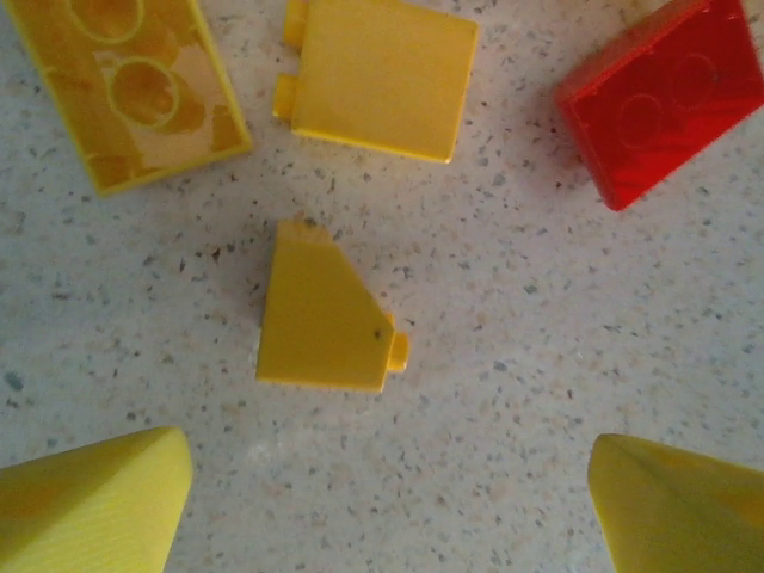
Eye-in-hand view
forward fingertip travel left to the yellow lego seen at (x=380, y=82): 4.5 centimetres
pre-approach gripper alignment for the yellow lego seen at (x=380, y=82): left 0.2 centimetres / up 6.6 centimetres
